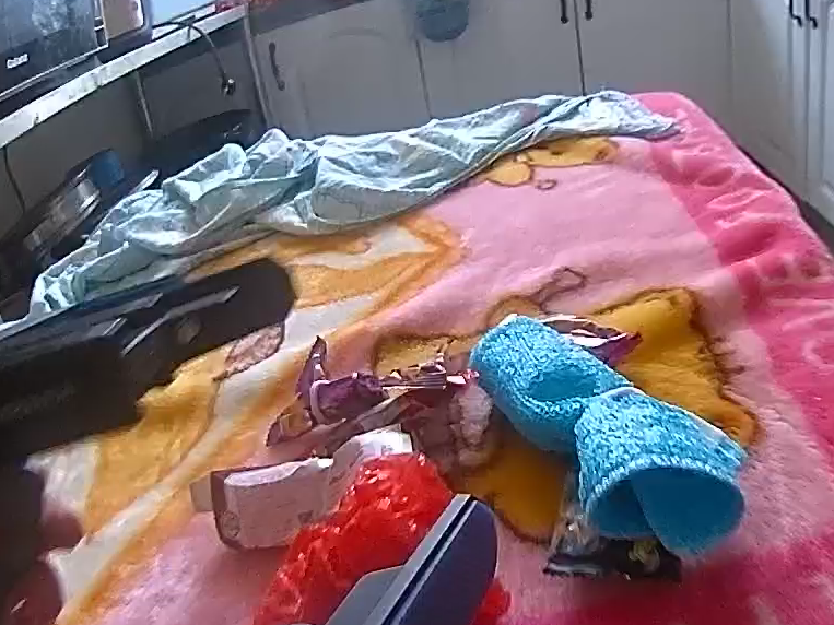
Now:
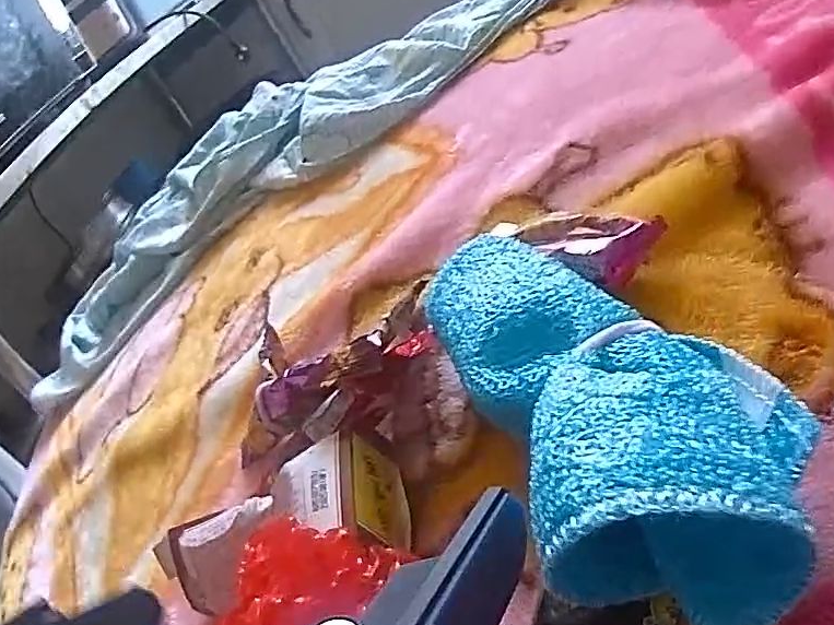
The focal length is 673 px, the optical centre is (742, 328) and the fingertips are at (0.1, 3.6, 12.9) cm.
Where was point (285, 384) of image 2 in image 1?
[352, 383]
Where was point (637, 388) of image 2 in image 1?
[651, 414]
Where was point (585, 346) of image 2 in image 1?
[605, 395]
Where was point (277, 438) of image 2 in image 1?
[314, 426]
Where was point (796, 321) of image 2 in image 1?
[723, 412]
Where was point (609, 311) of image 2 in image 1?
[617, 380]
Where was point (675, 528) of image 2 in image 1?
[663, 492]
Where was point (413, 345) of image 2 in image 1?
[461, 379]
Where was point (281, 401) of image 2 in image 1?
[336, 396]
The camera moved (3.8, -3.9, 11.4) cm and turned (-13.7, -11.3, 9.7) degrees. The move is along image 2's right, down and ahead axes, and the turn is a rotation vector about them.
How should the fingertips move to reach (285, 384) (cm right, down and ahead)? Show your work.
In image 1: (352, 383)
Lens distortion: too large to triangulate
Depth ≈ 21.2 cm
Right of the camera ≈ -17.4 cm
Down from the camera ≈ 2.1 cm
Offset = (right, down, depth) - fingertips = (-17.4, 2.1, 21.2) - (0.1, 3.6, 12.9) = (-17.5, -1.5, 8.3) cm
Would the fingertips close on that exact spot? no
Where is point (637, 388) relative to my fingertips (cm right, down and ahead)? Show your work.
In image 1: (651, 414)
Lens distortion: small
Without the rotation = (651, 414) rotated by (13.7, 11.3, -9.7) degrees = (786, 255)
Parallax in x = 786 - 637 = 149 px
Pixels from centre = 786 - 742 = 44 px
Depth = (focal length × move right - pixels from centre × move ahead) / parallax = (673 × 3.8 - 44 × 11.4) / 149 = (2557.4 - 501.6) / 149 = 2055.8 / 149 = 13.8 cm
Right of the camera = (x - centre x) × depth / focal length = (637 - 742) × 13.8 / 673 = -2.2 cm
Down from the camera = (y - centre y) × depth / focal length = (388 - 328) × 13.8 / 673 = 1.2 cm
Offset = (right, down, depth) - fingertips = (-2.2, 1.2, 13.8) - (0.1, 3.6, 12.9) = (-2.3, -2.4, 0.9) cm
Would the fingertips close on that exact spot? no
